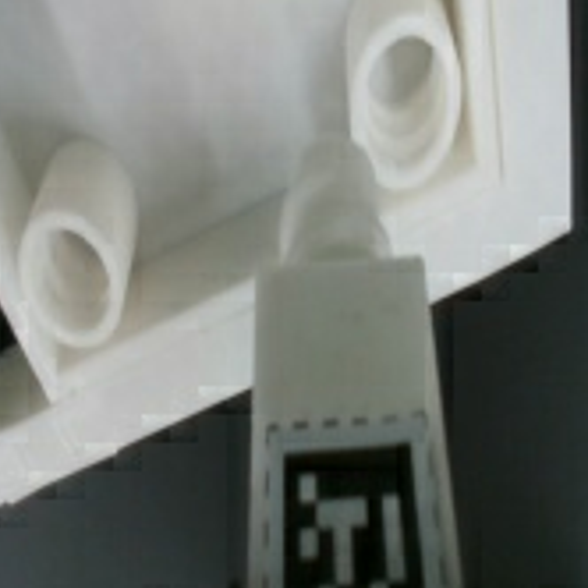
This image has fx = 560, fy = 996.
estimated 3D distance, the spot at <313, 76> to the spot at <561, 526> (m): 0.195
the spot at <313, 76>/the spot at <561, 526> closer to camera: spot at <313, 76>
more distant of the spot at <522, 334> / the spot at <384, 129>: spot at <522, 334>
